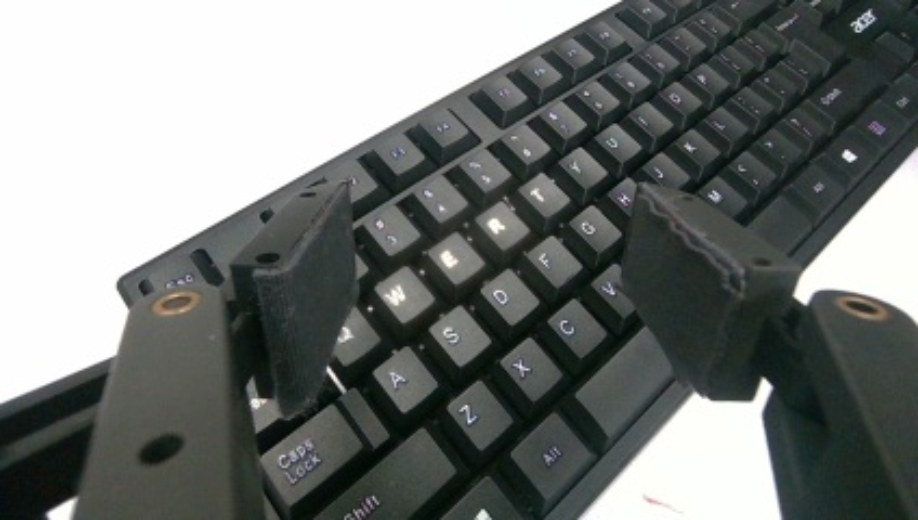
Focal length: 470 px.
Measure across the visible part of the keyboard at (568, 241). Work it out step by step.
Actual size ≈ 12.9 cm
Opposite edges: (479, 82), (666, 416)
Apparent size = √((666 − 479)² + (416 − 82)²) = 383 px
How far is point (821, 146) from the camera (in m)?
0.188
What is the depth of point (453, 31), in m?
0.216
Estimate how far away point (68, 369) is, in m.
0.132
